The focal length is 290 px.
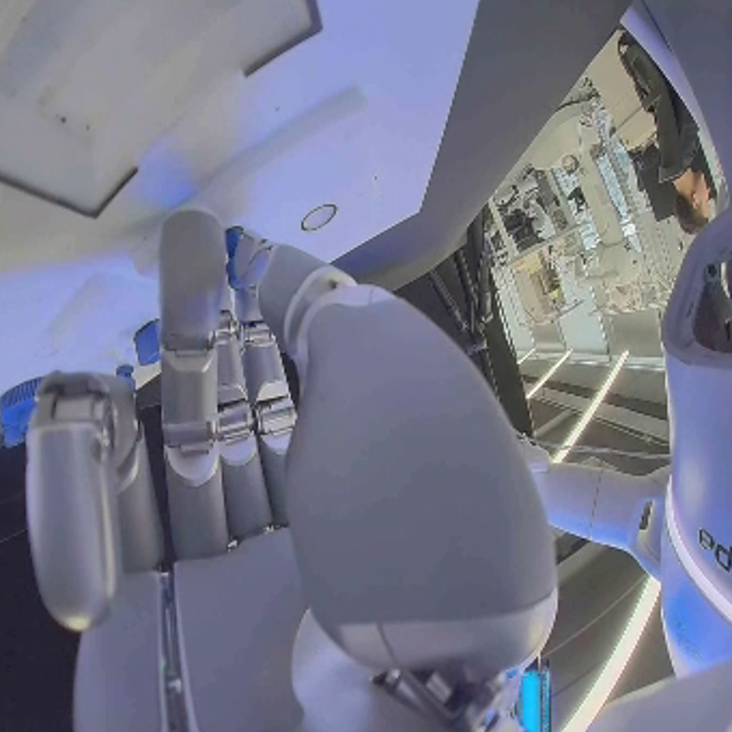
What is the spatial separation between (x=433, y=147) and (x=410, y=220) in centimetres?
10.6

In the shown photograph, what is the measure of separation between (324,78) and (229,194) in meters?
0.050

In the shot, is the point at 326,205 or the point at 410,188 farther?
the point at 410,188

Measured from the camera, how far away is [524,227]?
110.23 inches

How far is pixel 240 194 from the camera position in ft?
0.328

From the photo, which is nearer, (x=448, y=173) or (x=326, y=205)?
(x=326, y=205)

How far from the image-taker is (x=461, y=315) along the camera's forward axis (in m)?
0.687

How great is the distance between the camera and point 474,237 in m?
0.606

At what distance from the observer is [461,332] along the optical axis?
2.269 feet

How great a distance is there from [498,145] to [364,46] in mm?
170

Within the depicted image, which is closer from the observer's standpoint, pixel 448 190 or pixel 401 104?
pixel 401 104

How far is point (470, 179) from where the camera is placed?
232mm

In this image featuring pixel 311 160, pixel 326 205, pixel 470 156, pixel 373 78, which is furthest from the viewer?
pixel 470 156

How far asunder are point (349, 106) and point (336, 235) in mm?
107

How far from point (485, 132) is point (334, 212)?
11.1 cm

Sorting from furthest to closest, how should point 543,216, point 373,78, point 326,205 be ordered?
1. point 543,216
2. point 326,205
3. point 373,78

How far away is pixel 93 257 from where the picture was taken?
0.245 feet

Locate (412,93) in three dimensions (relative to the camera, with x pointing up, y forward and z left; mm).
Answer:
(89, 99, -22)

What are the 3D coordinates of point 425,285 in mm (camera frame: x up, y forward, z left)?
(150, 670, -141)

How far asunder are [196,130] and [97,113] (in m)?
0.035

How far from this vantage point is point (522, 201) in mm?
2723

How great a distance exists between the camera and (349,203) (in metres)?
0.162

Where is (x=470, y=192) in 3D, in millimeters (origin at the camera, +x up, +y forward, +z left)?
(140, 271, -111)
